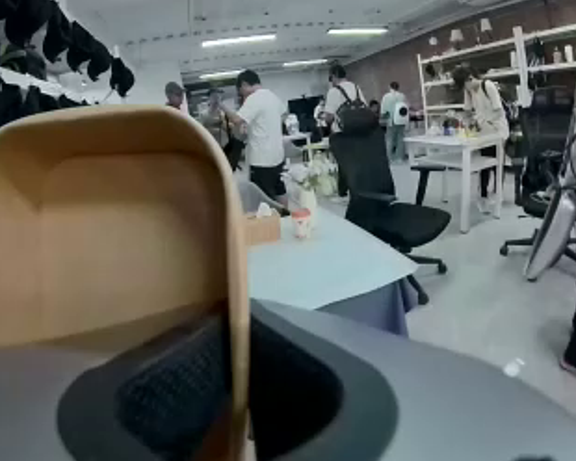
container position in the image = (101, 227)
